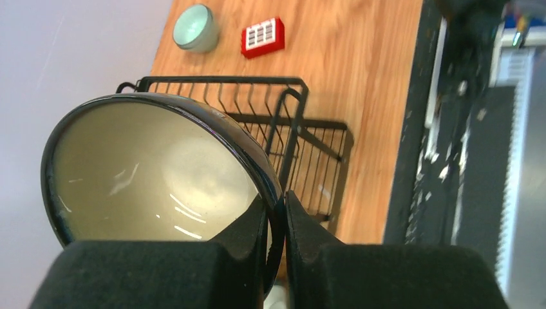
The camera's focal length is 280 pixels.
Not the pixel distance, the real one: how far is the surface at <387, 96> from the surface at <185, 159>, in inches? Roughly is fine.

They're about 17 inches apart.

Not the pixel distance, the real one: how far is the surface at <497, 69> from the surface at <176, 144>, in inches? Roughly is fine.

They're about 20 inches apart.

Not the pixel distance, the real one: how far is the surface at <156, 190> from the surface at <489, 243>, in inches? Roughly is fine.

They're about 17 inches apart.

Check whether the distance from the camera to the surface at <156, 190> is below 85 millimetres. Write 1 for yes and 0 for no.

0

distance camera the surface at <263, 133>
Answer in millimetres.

585 millimetres.

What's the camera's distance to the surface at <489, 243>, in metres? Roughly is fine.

That's 0.39 metres.

